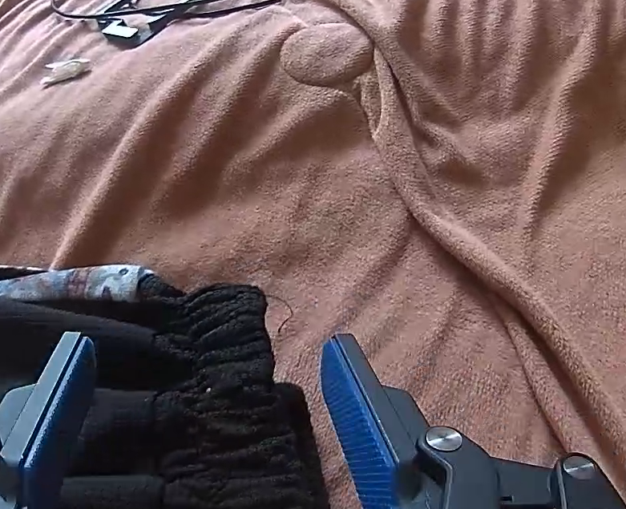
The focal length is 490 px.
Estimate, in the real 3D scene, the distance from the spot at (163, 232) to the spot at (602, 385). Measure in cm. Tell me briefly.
It's about 20.2 centimetres.
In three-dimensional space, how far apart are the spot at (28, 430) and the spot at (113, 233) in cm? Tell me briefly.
About 18.2 centimetres.
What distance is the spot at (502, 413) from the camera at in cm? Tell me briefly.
16.8 centimetres, roughly.
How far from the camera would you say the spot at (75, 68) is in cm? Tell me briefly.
The camera is 31.9 centimetres from the spot at (75, 68).
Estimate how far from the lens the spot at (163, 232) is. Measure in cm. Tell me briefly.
It's roughly 24.1 centimetres from the lens.
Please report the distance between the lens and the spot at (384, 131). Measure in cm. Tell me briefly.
23.8 centimetres.
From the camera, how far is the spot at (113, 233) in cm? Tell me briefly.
Looks like 24.3 centimetres.
